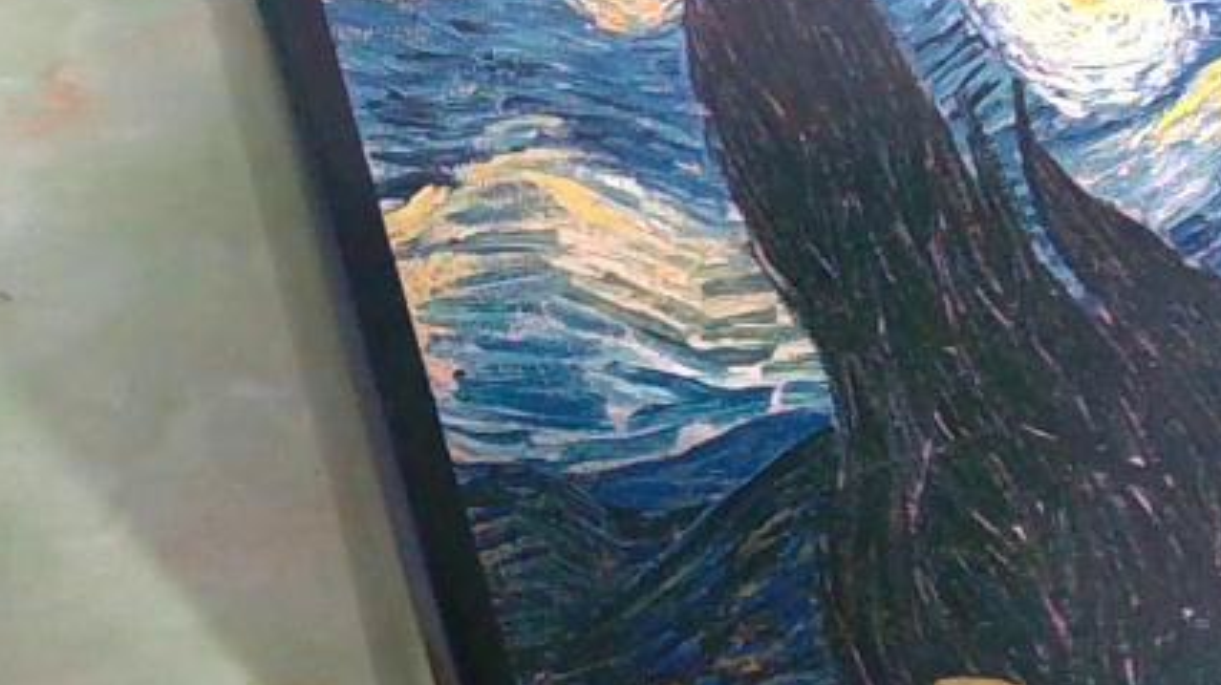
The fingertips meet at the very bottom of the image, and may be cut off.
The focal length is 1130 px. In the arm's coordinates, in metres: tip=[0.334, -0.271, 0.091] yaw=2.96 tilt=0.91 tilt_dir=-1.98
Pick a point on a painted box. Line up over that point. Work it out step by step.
Painted box: pixel (901, 210)
Spot straight below the gripper: (626, 675)
Offset right in the image ≈ 0.024 m
Offset up in the image ≈ 0.044 m
Image right, in the arm's axes = (cos(yaw), sin(yaw)) = (cos(2.96), sin(2.96)) = (-0.984, 0.181)
Image up, in the arm's axes = (-sin(yaw), cos(yaw)) = (-0.181, -0.984)
Move = offset right × image right + offset up × image up = 0.024 × (-0.984, 0.181) + 0.044 × (-0.181, -0.984) = (-0.032, -0.039) m
Target = tip + move = (0.334, -0.271) + (-0.032, -0.039) = (0.302, -0.310) m
Distance to move = √((-0.032)² + (-0.039)²) = 0.050 m
Lined up already (within 0.02 m)? 0.050 ≥ 0.02, so no
